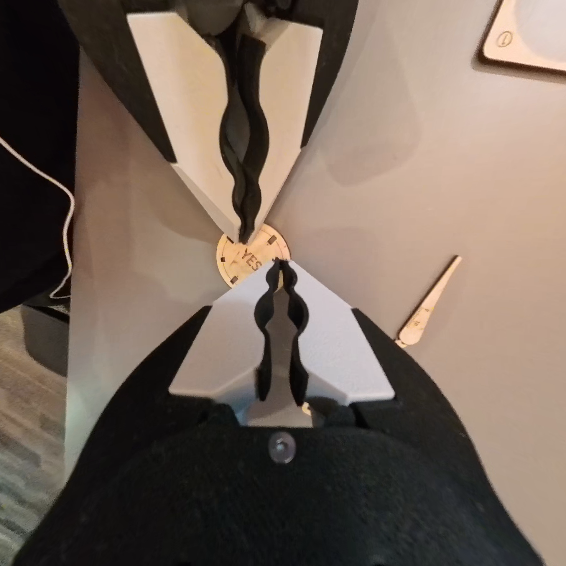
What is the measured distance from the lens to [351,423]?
0.188 feet

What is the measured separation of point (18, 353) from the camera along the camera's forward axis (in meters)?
1.497

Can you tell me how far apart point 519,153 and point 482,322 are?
0.290ft

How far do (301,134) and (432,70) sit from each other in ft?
0.230

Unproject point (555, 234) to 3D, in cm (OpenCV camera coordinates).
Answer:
(13.5, -2.4, 11.8)

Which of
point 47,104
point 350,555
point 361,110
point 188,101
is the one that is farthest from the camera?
point 47,104

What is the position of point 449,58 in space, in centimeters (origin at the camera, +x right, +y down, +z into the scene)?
(7.7, -10.3, 10.9)

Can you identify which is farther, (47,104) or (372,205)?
(47,104)

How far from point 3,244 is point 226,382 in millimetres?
221

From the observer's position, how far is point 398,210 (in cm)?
13.2

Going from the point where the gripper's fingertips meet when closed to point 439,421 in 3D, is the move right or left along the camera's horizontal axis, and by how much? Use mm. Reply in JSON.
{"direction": "right", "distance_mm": 38}

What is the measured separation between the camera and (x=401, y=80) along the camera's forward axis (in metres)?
0.116

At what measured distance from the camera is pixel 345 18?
0.277 ft

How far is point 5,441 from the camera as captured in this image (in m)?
1.889

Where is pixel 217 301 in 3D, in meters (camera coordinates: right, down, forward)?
(-0.027, 0.008, 0.097)

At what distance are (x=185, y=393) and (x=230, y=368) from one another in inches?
0.52

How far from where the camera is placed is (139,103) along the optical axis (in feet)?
0.251

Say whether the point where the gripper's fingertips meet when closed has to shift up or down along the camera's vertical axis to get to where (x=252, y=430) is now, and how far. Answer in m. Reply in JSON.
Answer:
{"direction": "down", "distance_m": 0.047}

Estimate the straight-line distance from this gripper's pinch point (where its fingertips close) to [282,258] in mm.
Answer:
3

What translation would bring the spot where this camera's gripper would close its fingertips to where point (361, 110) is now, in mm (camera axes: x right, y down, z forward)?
(41, -75, -29)

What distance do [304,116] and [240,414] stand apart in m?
0.119

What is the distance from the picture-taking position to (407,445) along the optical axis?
0.054 meters

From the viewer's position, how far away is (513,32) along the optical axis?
9.9 cm

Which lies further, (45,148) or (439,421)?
(45,148)

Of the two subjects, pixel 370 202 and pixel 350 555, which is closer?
pixel 350 555

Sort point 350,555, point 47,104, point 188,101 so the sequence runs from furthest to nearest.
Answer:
point 47,104 → point 188,101 → point 350,555

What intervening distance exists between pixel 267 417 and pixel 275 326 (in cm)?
8.7
